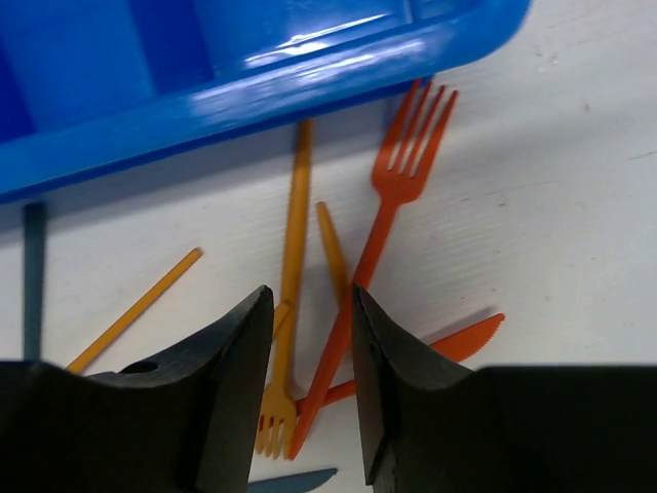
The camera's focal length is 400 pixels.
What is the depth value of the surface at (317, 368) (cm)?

19.5 centimeters

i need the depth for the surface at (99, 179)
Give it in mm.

179 millimeters

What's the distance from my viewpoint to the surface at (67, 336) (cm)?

20.3 centimeters

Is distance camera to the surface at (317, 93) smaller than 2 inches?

no

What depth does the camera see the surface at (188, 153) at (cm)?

17.3 centimeters

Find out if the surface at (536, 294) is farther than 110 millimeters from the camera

yes

